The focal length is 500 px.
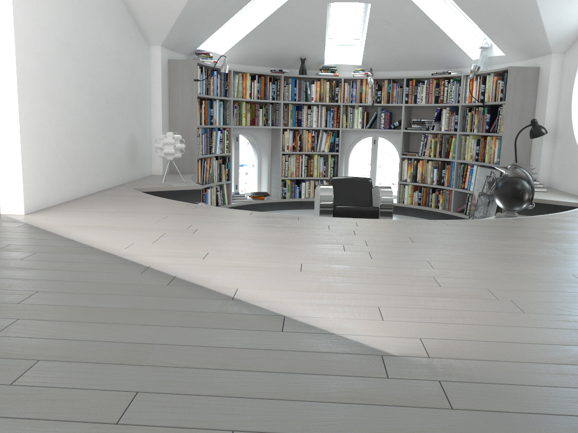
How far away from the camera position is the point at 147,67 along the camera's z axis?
18.4ft

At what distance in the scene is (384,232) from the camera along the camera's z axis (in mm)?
3085

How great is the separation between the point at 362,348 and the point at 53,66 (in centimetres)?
322

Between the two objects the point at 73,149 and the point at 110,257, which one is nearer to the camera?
the point at 110,257

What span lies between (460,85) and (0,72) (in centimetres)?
553

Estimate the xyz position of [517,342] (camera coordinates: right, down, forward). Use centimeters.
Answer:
(71, 44, 155)

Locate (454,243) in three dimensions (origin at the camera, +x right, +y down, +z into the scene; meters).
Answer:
(0.94, 0.24, 2.85)

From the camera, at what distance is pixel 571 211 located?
4084mm

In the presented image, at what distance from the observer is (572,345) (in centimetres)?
154

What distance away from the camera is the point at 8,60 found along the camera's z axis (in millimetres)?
3184

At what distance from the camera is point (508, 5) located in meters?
5.07

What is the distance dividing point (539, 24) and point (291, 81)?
3.53 m

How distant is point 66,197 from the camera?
154 inches

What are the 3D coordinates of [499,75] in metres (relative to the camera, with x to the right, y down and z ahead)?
(2.60, -1.56, 6.18)

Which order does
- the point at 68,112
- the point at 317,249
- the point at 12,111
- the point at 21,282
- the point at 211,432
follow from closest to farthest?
the point at 211,432 < the point at 21,282 < the point at 317,249 < the point at 12,111 < the point at 68,112

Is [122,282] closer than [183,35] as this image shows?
Yes

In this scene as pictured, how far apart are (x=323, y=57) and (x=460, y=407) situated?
22.8 feet

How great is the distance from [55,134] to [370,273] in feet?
8.79

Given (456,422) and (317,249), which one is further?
(317,249)

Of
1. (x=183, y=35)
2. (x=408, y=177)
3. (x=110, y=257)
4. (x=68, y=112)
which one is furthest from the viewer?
(x=408, y=177)

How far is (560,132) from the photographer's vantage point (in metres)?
5.49

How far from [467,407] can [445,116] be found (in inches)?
250

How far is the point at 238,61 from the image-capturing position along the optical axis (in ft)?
23.8
